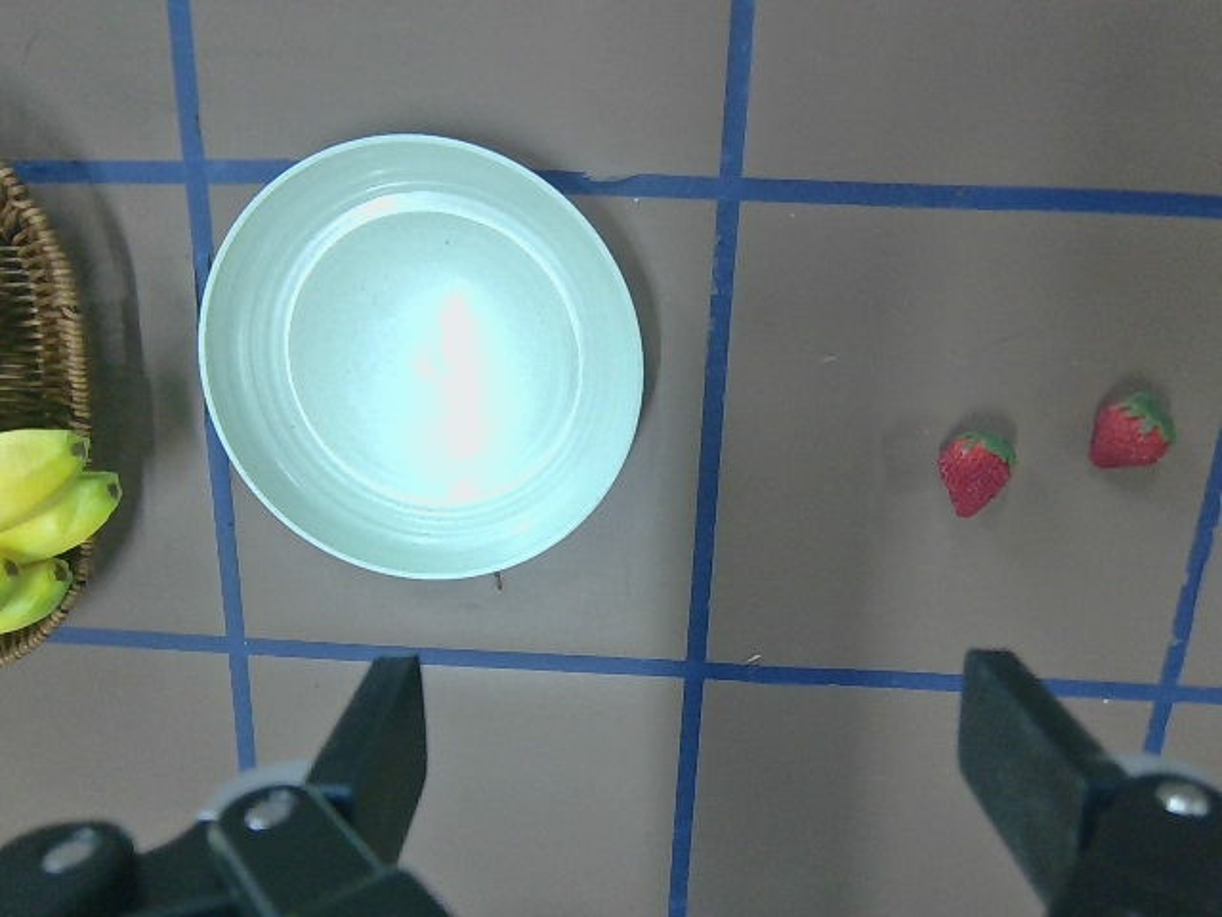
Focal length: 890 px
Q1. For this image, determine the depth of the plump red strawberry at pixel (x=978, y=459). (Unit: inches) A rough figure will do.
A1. About 16 in

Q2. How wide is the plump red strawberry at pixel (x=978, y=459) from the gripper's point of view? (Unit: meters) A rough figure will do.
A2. About 0.03 m

